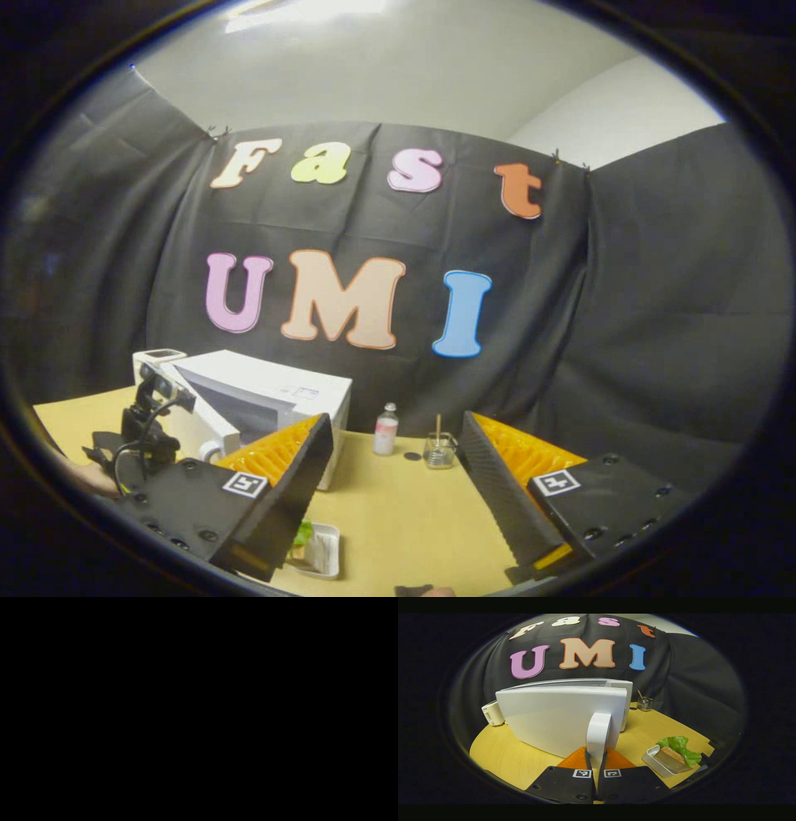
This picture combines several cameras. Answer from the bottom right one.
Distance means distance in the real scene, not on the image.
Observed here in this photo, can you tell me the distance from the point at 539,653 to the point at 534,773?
2.123 ft

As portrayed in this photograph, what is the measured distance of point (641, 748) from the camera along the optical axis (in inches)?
10.89

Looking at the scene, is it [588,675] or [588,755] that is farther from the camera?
[588,675]

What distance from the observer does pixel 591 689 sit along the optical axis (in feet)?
0.380

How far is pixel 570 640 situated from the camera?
42.9cm

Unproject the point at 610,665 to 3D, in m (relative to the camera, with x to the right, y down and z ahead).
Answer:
(0.084, -0.335, 0.572)

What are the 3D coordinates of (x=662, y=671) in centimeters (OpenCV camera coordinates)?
(56.0, -39.3, 65.9)

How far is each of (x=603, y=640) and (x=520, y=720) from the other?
0.644m

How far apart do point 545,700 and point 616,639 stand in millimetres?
664

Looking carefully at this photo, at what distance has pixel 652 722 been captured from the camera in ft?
1.470

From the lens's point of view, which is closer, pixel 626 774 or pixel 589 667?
pixel 626 774

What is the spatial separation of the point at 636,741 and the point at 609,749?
232mm

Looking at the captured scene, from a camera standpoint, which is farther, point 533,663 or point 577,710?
point 533,663

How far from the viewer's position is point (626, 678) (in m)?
0.637

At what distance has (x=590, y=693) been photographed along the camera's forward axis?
0.378 ft

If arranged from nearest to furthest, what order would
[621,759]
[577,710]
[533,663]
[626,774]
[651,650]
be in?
1. [626,774]
2. [621,759]
3. [577,710]
4. [533,663]
5. [651,650]

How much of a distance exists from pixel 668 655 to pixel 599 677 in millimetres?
653

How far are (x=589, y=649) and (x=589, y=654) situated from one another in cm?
4.1

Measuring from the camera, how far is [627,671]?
614 mm

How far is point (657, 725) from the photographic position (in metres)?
0.416

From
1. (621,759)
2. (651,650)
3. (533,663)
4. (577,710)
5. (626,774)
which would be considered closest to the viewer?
(626,774)

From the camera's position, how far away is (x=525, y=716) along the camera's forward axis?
0.165 meters

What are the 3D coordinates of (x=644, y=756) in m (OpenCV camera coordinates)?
(0.128, 0.140, 0.221)
